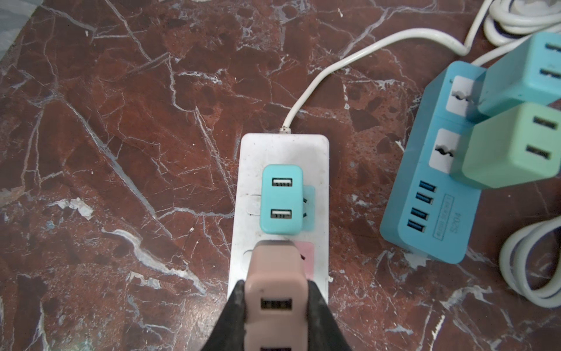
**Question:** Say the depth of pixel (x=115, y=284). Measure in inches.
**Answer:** 7.7

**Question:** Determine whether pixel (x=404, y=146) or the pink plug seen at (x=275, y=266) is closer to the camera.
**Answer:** pink plug seen at (x=275, y=266)

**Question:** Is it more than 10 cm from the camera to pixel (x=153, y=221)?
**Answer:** Yes.

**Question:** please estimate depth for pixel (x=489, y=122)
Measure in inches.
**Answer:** 5.4

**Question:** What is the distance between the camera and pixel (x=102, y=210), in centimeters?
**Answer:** 21.1

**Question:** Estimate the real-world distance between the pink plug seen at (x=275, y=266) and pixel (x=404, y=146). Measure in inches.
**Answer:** 7.2

